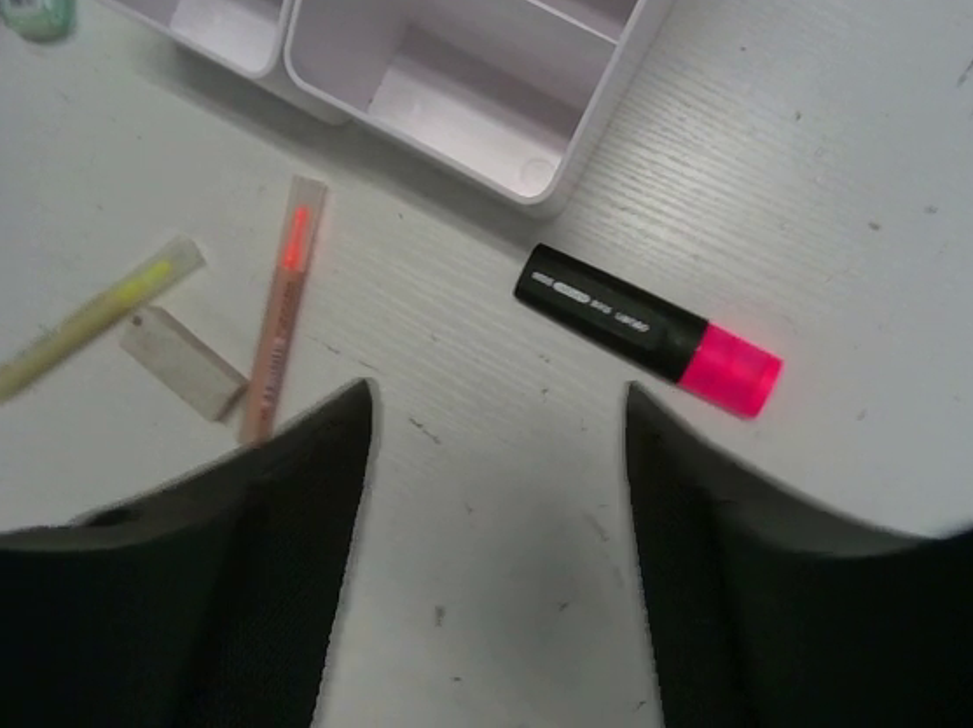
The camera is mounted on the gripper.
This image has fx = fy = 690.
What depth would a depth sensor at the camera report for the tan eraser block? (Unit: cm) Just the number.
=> 28.5
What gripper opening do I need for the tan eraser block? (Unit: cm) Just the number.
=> 2.3
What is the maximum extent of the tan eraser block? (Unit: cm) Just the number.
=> 5.7
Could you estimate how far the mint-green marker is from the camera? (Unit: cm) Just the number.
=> 28.2
